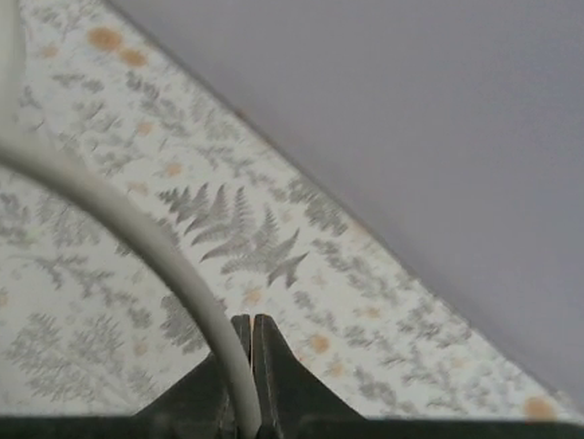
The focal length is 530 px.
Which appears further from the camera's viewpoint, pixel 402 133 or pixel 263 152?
pixel 263 152

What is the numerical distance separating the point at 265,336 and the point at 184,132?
47.4cm

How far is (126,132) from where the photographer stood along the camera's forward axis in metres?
0.538

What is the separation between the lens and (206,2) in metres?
0.584

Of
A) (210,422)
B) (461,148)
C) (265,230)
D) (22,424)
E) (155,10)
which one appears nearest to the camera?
(22,424)

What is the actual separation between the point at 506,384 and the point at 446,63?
0.311 m

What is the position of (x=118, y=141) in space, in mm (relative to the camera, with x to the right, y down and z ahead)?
(-175, -78, 528)

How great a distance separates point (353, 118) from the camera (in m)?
0.544

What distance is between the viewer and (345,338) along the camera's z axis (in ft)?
1.604

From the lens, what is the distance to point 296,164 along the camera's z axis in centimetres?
61.4

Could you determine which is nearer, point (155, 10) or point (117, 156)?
point (117, 156)

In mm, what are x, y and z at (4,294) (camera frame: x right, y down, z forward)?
(-230, 60, 403)

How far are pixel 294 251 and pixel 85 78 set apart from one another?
0.290 metres

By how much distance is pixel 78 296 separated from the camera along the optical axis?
0.423 meters

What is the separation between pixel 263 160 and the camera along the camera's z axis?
1.904 ft

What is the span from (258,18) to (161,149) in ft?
0.549

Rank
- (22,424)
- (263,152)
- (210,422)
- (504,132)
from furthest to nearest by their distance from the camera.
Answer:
(263,152), (504,132), (210,422), (22,424)

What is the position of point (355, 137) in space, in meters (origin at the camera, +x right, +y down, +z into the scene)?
(0.064, -0.083, 0.554)

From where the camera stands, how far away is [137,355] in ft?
1.355

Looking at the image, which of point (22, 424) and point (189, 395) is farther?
point (189, 395)

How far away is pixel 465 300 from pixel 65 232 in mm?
402

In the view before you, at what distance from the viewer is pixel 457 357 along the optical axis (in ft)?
1.709

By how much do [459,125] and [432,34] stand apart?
81mm
